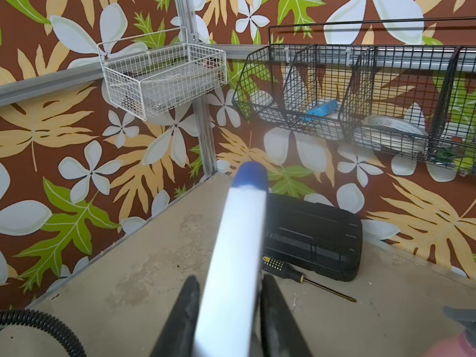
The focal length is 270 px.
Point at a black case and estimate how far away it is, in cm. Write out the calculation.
Position in the image: (314, 234)
Opposite edges: (304, 268), (319, 203)
Size in the image = sqrt((319 - 304)**2 + (268 - 203)**2) = 67 px
True size ~ 14.0 cm
Depth = focal length * true size / size in the image = 270 * 14.0 / 67 = 56.4 cm
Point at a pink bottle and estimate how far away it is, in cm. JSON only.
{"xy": [464, 354], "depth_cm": 29.9}
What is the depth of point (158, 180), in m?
0.821
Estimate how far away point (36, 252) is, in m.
0.602
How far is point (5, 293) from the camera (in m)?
0.572
